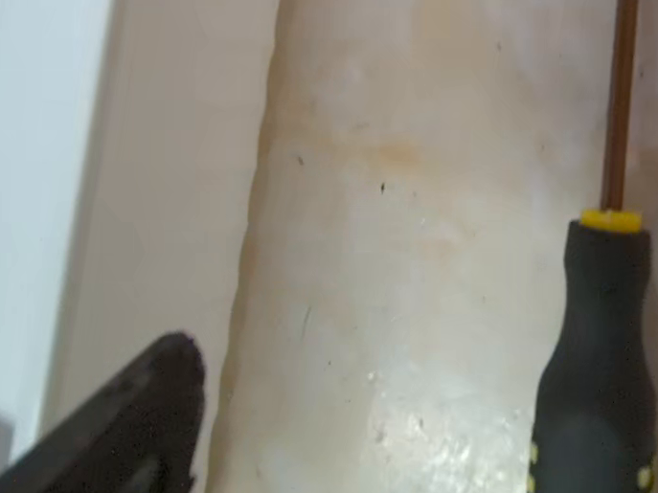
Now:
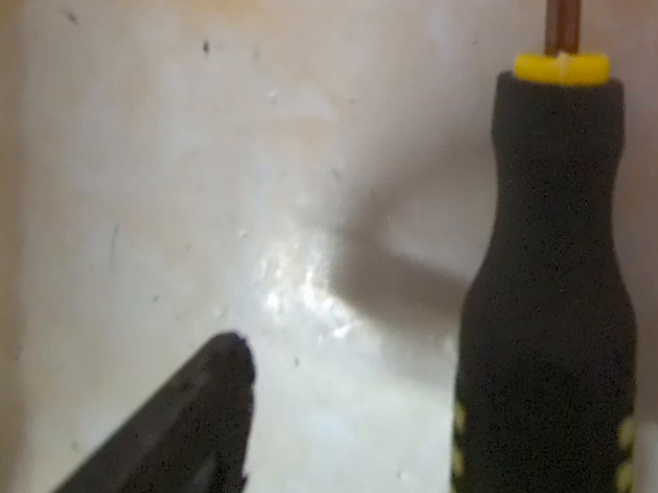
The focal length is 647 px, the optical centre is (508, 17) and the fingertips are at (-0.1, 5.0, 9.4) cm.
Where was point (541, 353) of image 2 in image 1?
[589, 420]
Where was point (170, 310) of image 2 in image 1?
[338, 372]
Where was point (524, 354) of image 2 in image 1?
[577, 420]
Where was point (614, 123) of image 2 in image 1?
[644, 260]
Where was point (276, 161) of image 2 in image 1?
[420, 269]
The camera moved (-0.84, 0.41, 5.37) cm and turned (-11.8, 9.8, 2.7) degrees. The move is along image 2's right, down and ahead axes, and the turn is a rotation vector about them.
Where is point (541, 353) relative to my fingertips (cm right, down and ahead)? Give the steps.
Match in image 1: (589, 420)
Lens distortion: small, but non-square pixels can throw off triangulation
Depth ≈ 8.3 cm
Right of the camera ≈ 0.4 cm
Down from the camera ≈ 4.0 cm
Offset = (right, down, depth) − fingertips = (0.4, 4.0, 8.3) − (-0.1, 5.0, 9.4) = (0.5, -1.0, -1.1) cm
Between the fingers? maybe
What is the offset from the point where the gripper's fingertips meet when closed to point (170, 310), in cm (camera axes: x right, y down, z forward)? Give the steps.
Match in image 1: (338, 372)
Lens distortion: small
Corrected for the turn = (338, 372) rotated by (11.8, -9.8, -2.7) degrees = (248, 238)
Parallax in x = 248 − 170 = 78 px
Pixels from centre = 248 − 508 = -260 px
Depth = (focal length × move right − pixels from centre × move ahead) / parallax = (647 × (-0.84) − (-260) × 5.37) / 78 = (-543.48 − (-1396.2)) / 78 = 852.72 / 78 = 10.9 cm
Right of the camera ≈ -5.7 cm
Down from the camera ≈ 4.7 cm
Offset = (right, down, depth) − fingertips = (-5.7, 4.7, 10.9) − (-0.1, 5.0, 9.4) = (-5.6, -0.3, 1.5) cm
Between the fingers? no
